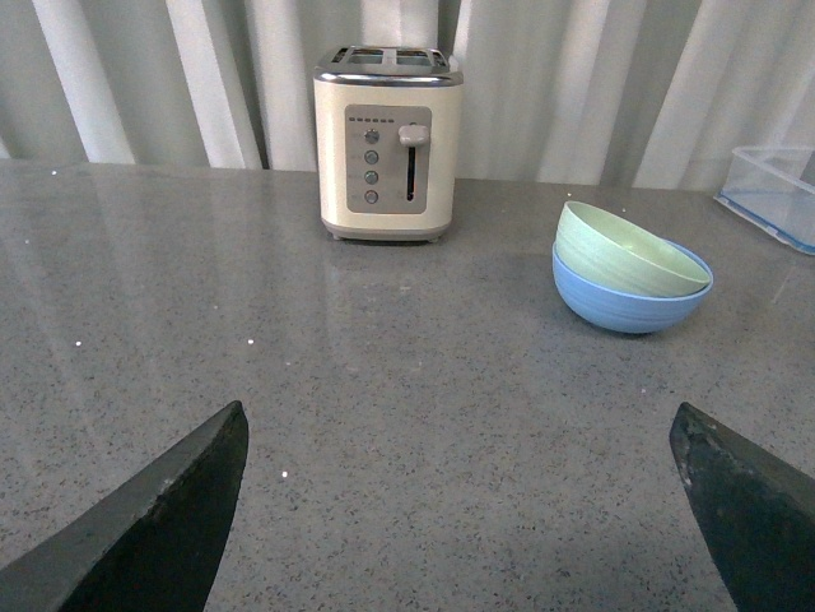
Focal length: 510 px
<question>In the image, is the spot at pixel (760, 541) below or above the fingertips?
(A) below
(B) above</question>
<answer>(A)</answer>
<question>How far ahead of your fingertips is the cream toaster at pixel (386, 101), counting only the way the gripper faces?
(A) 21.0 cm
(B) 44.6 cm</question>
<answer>(B)</answer>
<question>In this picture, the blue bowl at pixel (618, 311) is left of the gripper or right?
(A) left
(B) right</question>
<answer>(B)</answer>
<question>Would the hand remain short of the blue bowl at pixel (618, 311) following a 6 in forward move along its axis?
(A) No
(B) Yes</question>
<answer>(B)</answer>
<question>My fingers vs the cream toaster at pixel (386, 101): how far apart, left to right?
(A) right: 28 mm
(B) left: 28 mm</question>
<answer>(B)</answer>
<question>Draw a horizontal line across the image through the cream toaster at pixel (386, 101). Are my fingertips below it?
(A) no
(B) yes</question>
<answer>(B)</answer>
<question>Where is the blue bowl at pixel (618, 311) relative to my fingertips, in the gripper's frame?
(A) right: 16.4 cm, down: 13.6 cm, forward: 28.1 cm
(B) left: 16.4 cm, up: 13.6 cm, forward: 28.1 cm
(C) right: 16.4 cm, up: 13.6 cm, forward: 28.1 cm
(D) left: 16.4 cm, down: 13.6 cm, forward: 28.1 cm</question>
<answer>(A)</answer>
